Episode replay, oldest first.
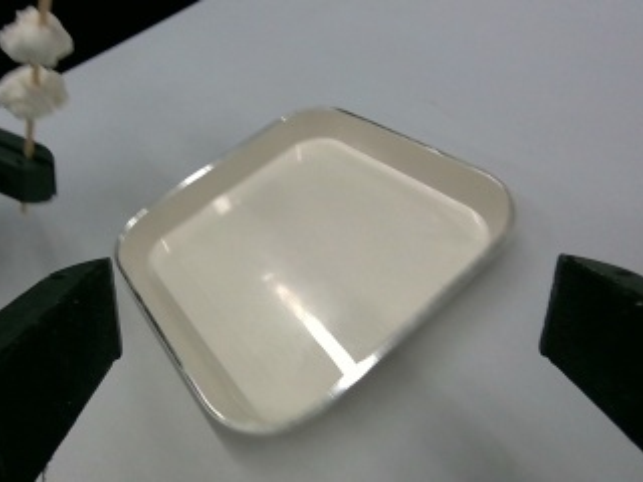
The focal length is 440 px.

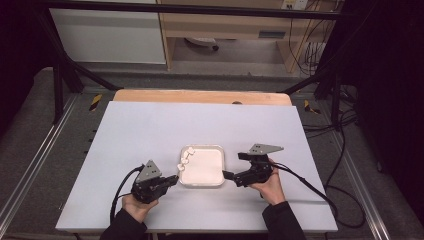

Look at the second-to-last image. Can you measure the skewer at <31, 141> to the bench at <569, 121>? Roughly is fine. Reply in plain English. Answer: Straight-line distance, the skewer at <31, 141> to the bench at <569, 121>: 26 centimetres.
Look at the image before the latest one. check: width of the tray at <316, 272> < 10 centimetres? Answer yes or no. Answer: No
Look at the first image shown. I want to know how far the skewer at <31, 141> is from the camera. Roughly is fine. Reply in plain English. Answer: The skewer at <31, 141> appears at a camera distance of 19 centimetres.
